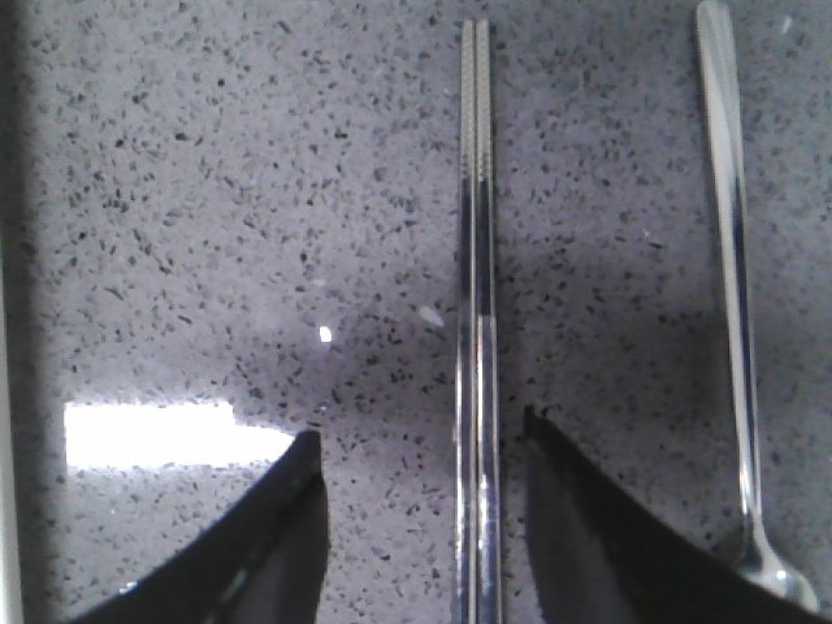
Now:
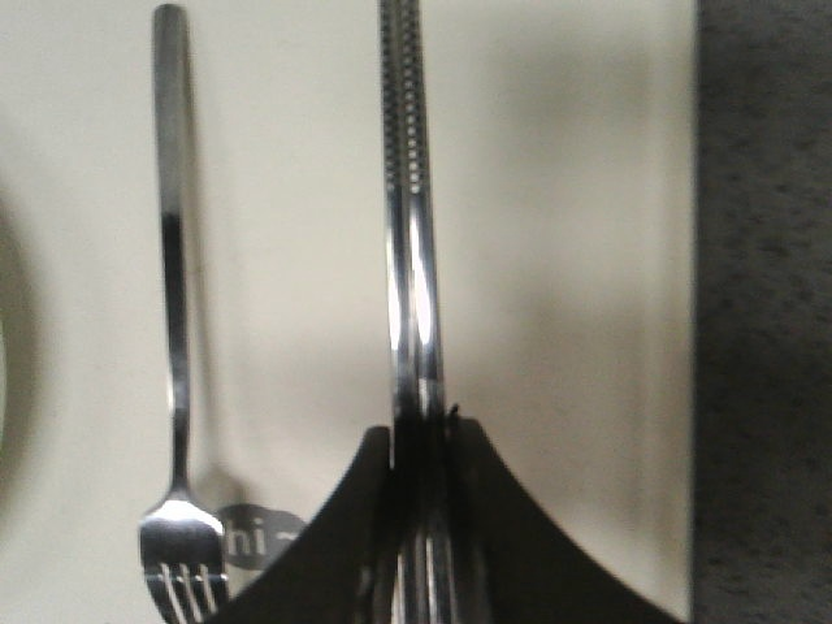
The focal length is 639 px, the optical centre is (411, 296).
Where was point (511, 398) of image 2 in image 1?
out of view
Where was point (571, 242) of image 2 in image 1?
out of view
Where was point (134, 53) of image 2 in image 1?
out of view
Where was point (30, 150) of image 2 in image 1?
out of view
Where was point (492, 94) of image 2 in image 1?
out of view
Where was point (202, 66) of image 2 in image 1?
out of view
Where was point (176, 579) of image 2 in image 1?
out of view
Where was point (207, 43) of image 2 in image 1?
out of view
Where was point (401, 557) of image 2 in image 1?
on the gripper
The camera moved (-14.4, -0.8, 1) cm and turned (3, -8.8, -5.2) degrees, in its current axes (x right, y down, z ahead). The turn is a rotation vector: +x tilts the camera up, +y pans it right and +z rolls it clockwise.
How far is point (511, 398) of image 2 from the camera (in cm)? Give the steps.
Same point in image 1: out of view, so can't triangulate
Depth by eye ≈ 17.4 cm
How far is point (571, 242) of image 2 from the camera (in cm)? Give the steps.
Same point in image 1: out of view, so can't triangulate
Depth by eye ≈ 17.2 cm
